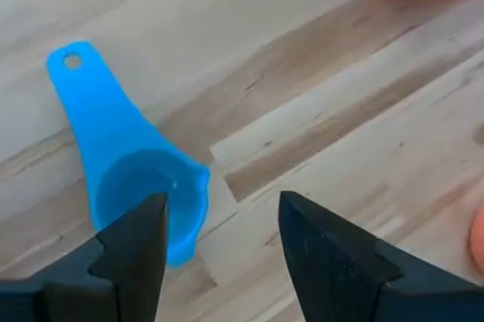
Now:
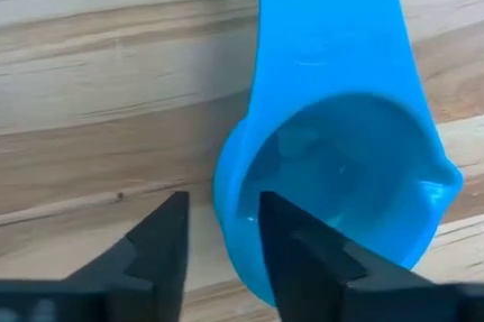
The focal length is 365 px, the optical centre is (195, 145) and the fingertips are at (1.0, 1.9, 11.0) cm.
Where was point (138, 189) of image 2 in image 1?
[67, 230]
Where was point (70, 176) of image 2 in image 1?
[32, 235]
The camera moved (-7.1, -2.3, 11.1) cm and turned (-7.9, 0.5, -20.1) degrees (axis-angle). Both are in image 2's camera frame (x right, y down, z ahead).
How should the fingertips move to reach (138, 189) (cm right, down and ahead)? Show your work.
Match in image 1: (67, 230)
Lens distortion: small
With the camera's turn undone = (67, 230) rotated by (7.9, -0.5, 20.1) degrees = (53, 131)
Parallax in x = 53 - 138 = -85 px
Pixels from centre = 53 - 195 = -142 px
Depth = (focal length * move right - pixels from centre * move ahead) / parallax = (365 * (-7.1) - (-142) * 11.1) / (-85) = (-2591.5 - (-1576.2)) / (-85) = -1015.3 / (-85) = 11.9 cm
Right of the camera = (x - centre x) * depth / focal length = (138 - 195) * 11.9 / 365 = -1.9 cm
Down from the camera = (y - centre y) * depth / focal length = (189 - 145) * 11.9 / 365 = 1.4 cm
Offset = (right, down, depth) - fingertips = (-1.9, 1.4, 11.9) - (1.0, 1.9, 11.0) = (-2.9, -0.5, 0.9) cm
Would the fingertips close on that exact spot? maybe
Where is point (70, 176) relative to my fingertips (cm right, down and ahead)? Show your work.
Match in image 1: (32, 235)
Lens distortion: small
With the camera's turn undone = (32, 235) rotated by (7.9, -0.5, 20.1) degrees = (18, 123)
Parallax in y = 123 - 176 = -53 px
Pixels from centre = 123 - 145 = -22 px
Depth = (focal length * move down - pixels from centre * move ahead) / parallax = (365 * (-2.3) - (-22) * 11.1) / (-53) = (-839.5 - (-244.2)) / (-53) = -595.3 / (-53) = 11.2 cm
Right of the camera = (x - centre x) * depth / focal length = (70 - 195) * 11.2 / 365 = -3.8 cm
Down from the camera = (y - centre y) * depth / focal length = (176 - 145) * 11.2 / 365 = 1.0 cm
Offset = (right, down, depth) - fingertips = (-3.8, 1.0, 11.2) - (1.0, 1.9, 11.0) = (-4.8, -0.9, 0.2) cm
Would the fingertips close on that exact spot? maybe
